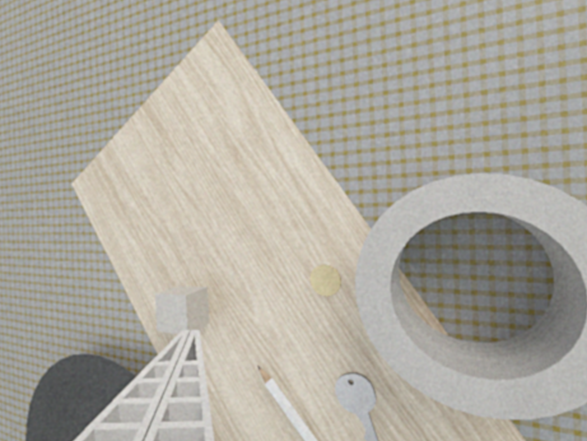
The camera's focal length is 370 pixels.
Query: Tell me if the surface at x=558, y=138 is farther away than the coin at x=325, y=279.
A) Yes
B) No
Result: B
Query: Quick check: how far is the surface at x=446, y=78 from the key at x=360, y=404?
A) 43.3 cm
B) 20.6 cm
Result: B
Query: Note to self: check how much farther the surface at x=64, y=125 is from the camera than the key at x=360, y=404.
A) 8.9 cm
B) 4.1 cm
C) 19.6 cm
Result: A
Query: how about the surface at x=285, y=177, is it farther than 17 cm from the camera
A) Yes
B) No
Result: A
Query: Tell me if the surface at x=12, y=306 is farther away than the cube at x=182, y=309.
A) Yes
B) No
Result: A
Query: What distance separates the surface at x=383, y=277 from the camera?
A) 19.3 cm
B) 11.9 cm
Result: A
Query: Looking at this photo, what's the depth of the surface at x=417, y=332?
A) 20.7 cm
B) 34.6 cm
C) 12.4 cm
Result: A
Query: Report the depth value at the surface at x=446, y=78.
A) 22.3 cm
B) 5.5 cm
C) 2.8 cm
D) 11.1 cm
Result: A
